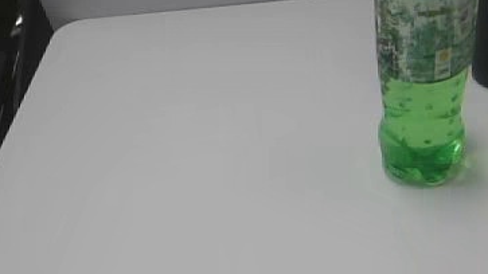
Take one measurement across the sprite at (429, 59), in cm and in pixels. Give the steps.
True span ≈ 5.9 cm
Edges: (378, 59), (471, 59)
Apparent span = 471 − 378 = 93 px
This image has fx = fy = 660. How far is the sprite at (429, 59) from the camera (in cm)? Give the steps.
Distance from the camera = focal length × true span ÷ apparent span = 660 × 5.9 ÷ 93 = 41.9 cm
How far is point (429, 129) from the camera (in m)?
0.44
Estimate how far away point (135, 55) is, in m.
0.64
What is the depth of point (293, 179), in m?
0.51
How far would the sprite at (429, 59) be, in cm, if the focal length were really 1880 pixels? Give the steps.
Distance from the camera = focal length × true span ÷ apparent span = 1880 × 5.9 ÷ 93 = 119.3 cm
